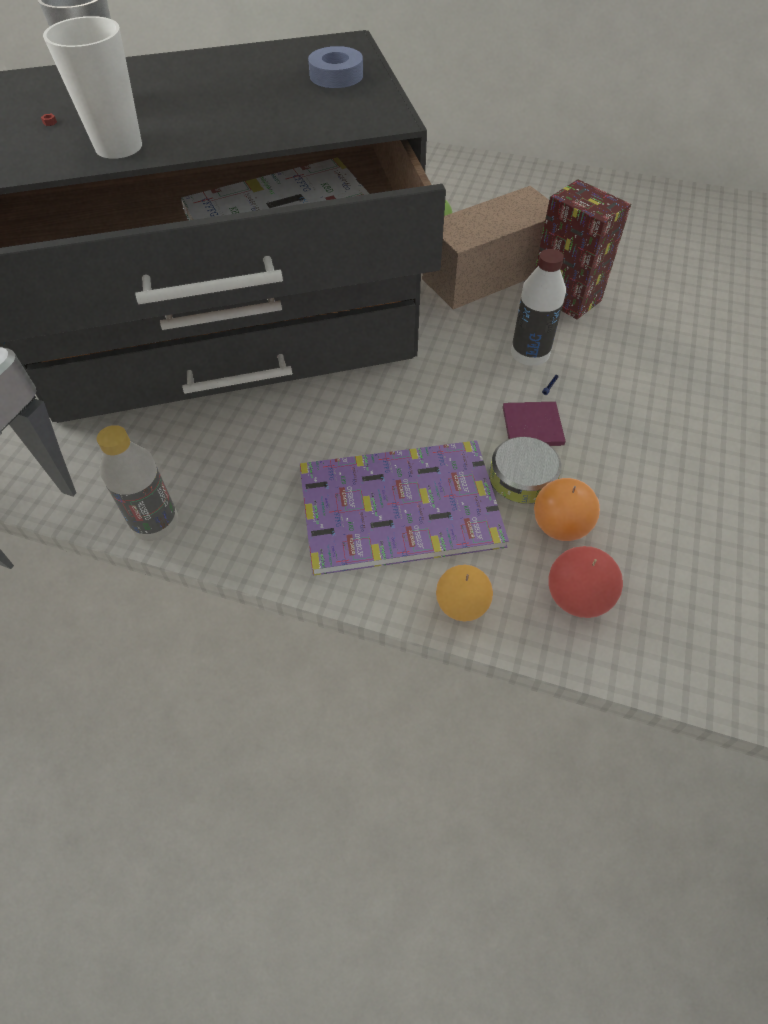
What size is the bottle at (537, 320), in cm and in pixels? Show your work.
True span: about 16.1 cm
Edge pixels: (529, 364), (552, 249)
Span in the image = sqrt((552 - 529)^2 + (364 - 249)^2) = 117 px
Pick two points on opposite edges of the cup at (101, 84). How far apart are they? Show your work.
True span: about 5.8 cm
Edge pixels: (72, 98), (127, 73)
Span in the image = sqrt((127 - 72)^2 + (98 - 73)^2) = 60 px
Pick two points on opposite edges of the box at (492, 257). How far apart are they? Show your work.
True span: about 13.0 cm
Edge pixels: (472, 206), (504, 287)
Span in the image = sqrt((504 - 472)^2 + (287 - 206)^2) = 87 px
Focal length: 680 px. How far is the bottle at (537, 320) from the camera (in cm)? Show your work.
Depth = focal length * true span / span in the image = 680 * 16.1 / 117 = 93.6 cm
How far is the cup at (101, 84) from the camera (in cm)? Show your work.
Depth = focal length * true span / span in the image = 680 * 5.8 / 60 = 65.7 cm
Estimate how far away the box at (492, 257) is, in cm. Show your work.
Depth = focal length * true span / span in the image = 680 * 13.0 / 87 = 101.6 cm
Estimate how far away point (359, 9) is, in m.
1.199
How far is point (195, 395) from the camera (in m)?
0.929
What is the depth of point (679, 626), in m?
0.739
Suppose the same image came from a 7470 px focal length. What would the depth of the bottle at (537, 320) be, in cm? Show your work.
Depth = focal length * true span / span in the image = 7470 * 16.1 / 117 = 1027.9 cm
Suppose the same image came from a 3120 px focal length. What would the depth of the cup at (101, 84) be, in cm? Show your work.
Depth = focal length * true span / span in the image = 3120 * 5.8 / 60 = 301.6 cm
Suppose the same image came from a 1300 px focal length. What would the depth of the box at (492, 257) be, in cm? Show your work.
Depth = focal length * true span / span in the image = 1300 * 13.0 / 87 = 194.3 cm
